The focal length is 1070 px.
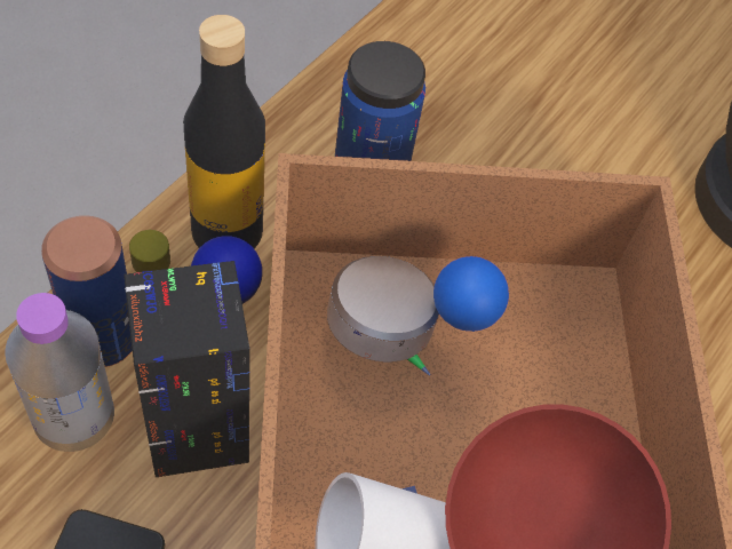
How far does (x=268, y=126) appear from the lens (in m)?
0.96

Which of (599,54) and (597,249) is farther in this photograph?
(599,54)

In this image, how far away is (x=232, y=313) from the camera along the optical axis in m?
0.65

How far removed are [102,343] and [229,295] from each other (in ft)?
0.57

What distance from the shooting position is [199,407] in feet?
2.28

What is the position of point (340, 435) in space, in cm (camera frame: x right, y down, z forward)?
(-1.9, 12.1, 80.6)

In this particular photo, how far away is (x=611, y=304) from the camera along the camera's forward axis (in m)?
0.89

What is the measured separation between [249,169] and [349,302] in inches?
4.88

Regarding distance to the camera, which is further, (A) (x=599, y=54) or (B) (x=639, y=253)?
(A) (x=599, y=54)

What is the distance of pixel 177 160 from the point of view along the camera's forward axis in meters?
1.90

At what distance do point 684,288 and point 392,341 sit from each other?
214mm

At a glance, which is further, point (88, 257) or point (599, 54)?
point (599, 54)

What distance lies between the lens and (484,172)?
806mm

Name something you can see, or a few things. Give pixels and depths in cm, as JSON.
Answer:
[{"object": "jar", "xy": [381, 102], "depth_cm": 80.7}, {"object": "cylinder", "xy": [150, 251], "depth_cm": 85.3}, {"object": "box", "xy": [191, 365], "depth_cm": 64.3}, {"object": "can", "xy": [92, 279], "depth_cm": 71.3}]

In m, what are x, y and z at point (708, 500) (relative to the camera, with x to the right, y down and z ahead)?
(0.223, 0.147, 0.695)

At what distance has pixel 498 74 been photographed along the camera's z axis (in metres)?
1.02

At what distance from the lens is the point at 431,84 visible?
1.01 m

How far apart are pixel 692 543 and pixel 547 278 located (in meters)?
0.26
